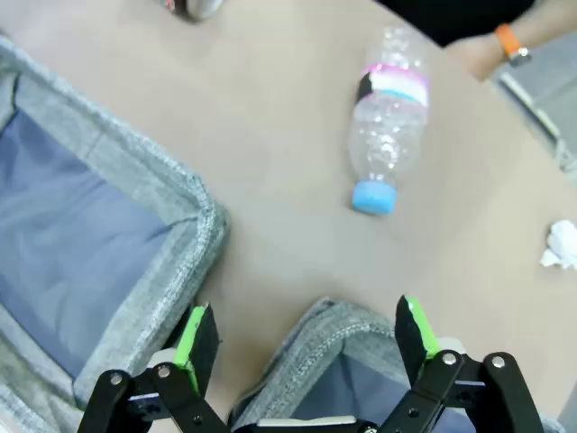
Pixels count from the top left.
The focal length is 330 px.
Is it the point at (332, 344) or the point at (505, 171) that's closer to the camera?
The point at (332, 344)
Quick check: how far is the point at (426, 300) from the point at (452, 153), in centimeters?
Approximately 13.8cm
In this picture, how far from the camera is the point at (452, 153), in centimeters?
Approximately 28.0cm
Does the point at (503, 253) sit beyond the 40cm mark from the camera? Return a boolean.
False
